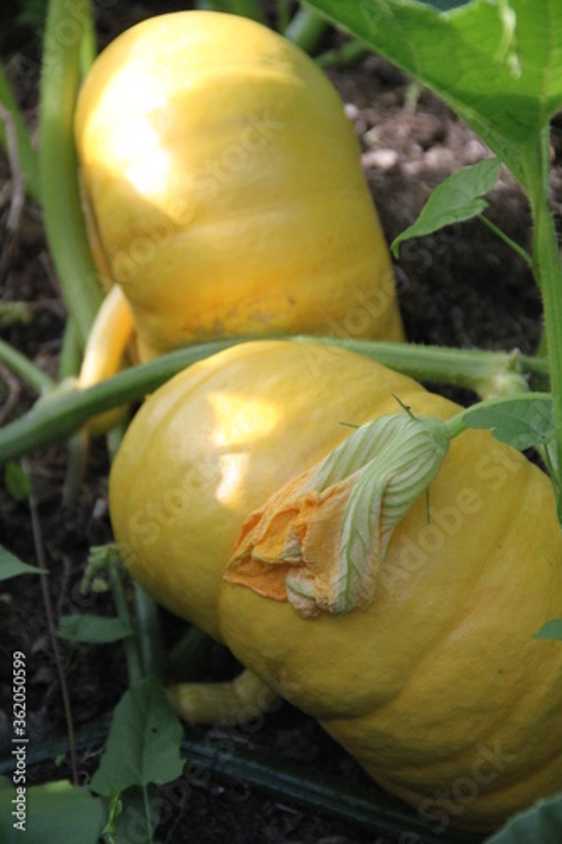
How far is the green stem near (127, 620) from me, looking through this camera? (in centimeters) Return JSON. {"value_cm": 134.7}
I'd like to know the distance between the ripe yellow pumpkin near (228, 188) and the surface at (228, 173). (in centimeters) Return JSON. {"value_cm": 1.1}
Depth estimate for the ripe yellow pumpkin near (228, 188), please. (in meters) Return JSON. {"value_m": 1.356}
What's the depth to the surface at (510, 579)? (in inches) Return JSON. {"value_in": 46.5}
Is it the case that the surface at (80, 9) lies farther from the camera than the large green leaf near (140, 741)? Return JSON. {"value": true}
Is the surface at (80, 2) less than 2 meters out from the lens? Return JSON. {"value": true}
